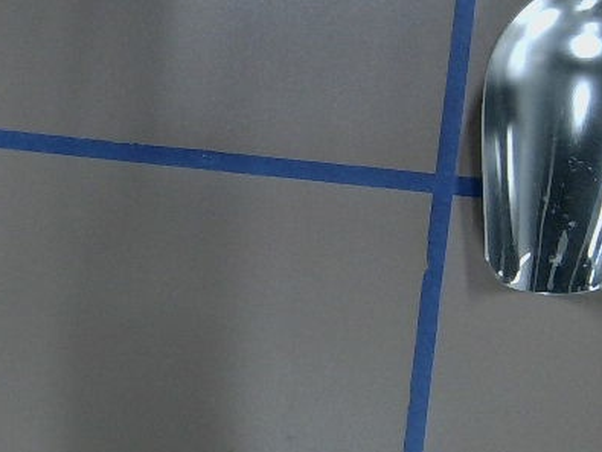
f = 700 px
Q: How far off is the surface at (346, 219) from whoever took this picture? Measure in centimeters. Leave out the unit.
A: 36.6
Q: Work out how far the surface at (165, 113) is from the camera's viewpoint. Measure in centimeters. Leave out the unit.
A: 36.5
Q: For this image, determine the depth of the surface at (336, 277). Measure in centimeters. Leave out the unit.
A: 36.5
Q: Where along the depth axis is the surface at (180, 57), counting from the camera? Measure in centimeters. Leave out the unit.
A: 36.7
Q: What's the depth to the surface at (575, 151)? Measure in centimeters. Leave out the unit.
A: 33.8
